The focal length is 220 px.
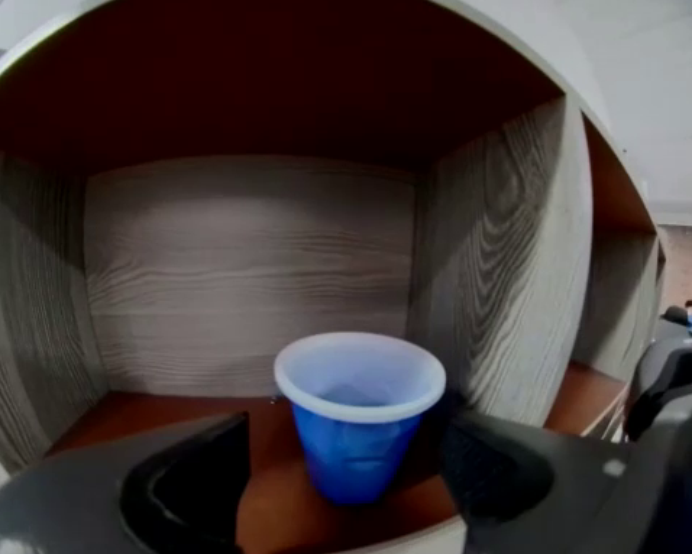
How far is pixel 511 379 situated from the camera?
0.280 ft

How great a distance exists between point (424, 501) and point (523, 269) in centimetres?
13.2

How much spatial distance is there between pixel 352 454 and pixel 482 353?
0.090m

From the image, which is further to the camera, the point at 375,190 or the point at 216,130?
the point at 375,190

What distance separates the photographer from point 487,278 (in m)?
0.111

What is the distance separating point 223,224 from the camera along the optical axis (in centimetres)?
15.1

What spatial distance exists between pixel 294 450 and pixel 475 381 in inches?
4.86

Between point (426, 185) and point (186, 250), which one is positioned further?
point (426, 185)

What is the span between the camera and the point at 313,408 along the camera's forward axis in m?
0.062

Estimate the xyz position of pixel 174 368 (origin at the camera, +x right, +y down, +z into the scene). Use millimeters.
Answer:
(-147, 73, 146)

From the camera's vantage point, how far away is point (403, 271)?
0.191 meters

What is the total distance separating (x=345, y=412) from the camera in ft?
0.193

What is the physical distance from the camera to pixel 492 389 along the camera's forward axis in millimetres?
95

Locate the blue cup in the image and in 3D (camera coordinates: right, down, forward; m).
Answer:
(356,436), at (0.004, 0.053, 0.062)

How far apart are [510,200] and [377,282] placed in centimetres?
11.5

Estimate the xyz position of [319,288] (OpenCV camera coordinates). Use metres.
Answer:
(-0.021, 0.009, 0.172)

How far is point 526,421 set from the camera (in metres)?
0.072

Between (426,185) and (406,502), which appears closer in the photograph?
(406,502)
